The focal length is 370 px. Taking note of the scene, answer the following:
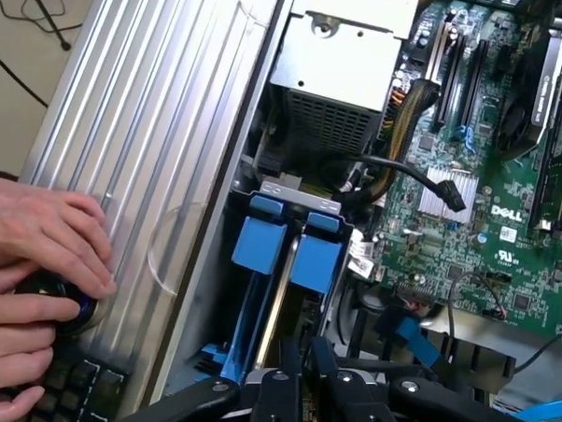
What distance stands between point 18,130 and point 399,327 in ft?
5.219

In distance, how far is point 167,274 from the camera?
0.363m

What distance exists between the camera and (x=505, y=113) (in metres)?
0.316

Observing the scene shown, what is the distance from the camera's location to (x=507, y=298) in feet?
1.045

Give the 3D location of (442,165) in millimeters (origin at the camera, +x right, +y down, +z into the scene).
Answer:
(148, -42, 338)

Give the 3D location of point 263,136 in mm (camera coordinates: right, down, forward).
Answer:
(-10, -44, 219)

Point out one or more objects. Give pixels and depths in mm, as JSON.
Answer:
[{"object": "disk", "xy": [259, 244], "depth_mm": 198}]

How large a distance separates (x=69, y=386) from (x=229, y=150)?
0.276 meters

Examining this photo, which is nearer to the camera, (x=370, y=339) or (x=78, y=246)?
(x=370, y=339)

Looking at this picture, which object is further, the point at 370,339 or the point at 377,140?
the point at 377,140

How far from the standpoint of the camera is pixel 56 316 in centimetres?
30.1

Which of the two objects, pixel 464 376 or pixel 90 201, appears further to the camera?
pixel 90 201

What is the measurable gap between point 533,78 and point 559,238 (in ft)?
0.438

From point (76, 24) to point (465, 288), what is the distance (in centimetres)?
162.5

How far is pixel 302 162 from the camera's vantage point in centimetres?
32.3

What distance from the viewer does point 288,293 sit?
7.86 inches

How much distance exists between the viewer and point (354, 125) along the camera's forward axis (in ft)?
0.724

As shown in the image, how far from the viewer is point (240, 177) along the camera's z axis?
22.0 centimetres
